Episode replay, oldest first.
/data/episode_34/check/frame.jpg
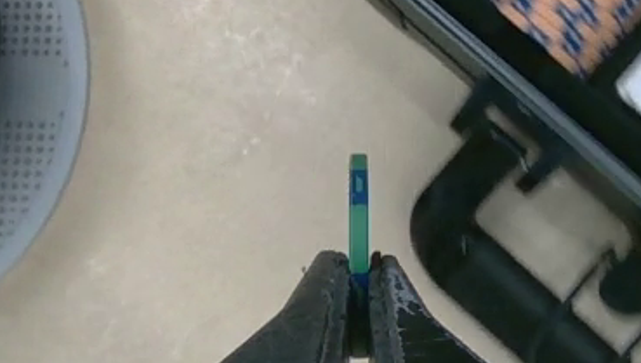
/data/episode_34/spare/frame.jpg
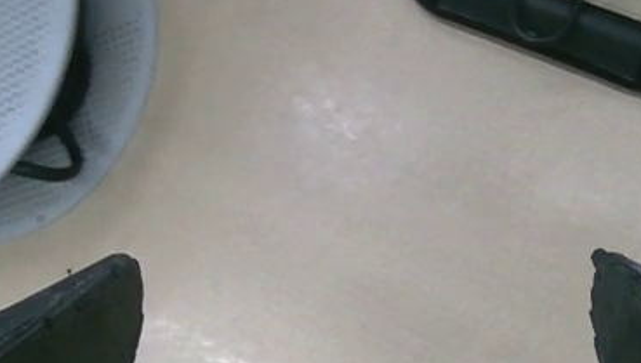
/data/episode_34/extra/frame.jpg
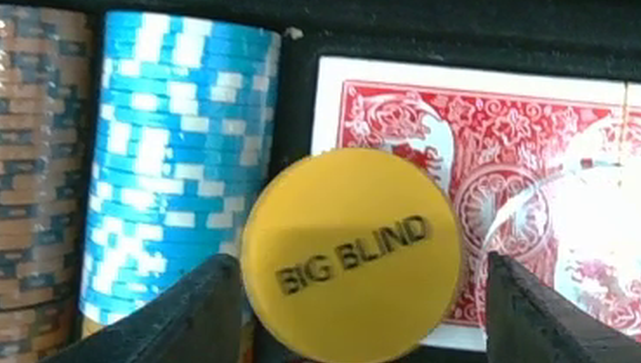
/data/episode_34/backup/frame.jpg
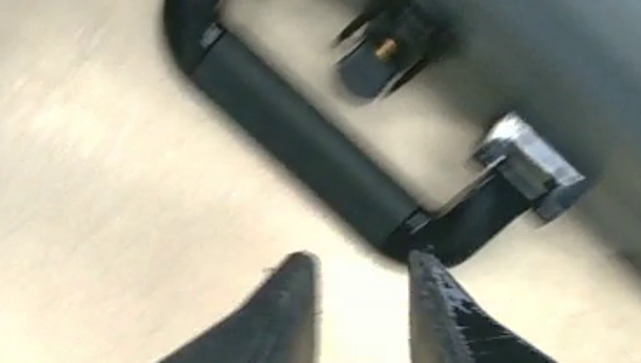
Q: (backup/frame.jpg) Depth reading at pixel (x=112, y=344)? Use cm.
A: The camera's distance to pixel (x=112, y=344) comes out to 26.4 centimetres.
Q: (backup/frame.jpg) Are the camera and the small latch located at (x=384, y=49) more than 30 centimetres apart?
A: no
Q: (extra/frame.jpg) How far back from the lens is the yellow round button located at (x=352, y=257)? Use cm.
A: From where the picture was taken, the yellow round button located at (x=352, y=257) is about 14.4 centimetres away.
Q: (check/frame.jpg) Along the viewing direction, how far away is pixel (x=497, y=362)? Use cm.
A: Pixel (x=497, y=362) appears at a camera distance of 25.9 centimetres.
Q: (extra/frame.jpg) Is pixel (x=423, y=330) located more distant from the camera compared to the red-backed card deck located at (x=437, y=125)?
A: no
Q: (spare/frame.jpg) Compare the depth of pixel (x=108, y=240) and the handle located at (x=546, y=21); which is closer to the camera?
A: Pixel (x=108, y=240) and the handle located at (x=546, y=21) differ in depth, and the closer of them is the handle located at (x=546, y=21).
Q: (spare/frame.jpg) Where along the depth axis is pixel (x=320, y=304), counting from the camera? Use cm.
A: The camera sees pixel (x=320, y=304) at a depth of 33.8 centimetres.
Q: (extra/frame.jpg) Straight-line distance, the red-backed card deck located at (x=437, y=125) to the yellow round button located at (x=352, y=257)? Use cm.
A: The red-backed card deck located at (x=437, y=125) and the yellow round button located at (x=352, y=257) are 4.4 centimetres apart.
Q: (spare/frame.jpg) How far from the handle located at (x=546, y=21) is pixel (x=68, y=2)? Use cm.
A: The distance separating pixel (x=68, y=2) and the handle located at (x=546, y=21) is roughly 19.5 centimetres.
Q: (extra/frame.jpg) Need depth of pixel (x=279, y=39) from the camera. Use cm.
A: In camera coordinates, pixel (x=279, y=39) has a depth of 17.1 centimetres.
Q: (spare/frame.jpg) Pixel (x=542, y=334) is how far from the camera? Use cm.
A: Pixel (x=542, y=334) has a depth from the camera of 30.4 centimetres.
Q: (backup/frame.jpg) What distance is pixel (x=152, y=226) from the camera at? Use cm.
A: The camera is separated from pixel (x=152, y=226) by 26.8 centimetres.
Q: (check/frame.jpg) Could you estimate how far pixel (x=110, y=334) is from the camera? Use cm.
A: Relative to the camera, pixel (x=110, y=334) sits at a depth of 28.5 centimetres.
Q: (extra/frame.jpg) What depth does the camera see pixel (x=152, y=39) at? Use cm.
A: The distance from the camera to pixel (x=152, y=39) is 15.7 centimetres.
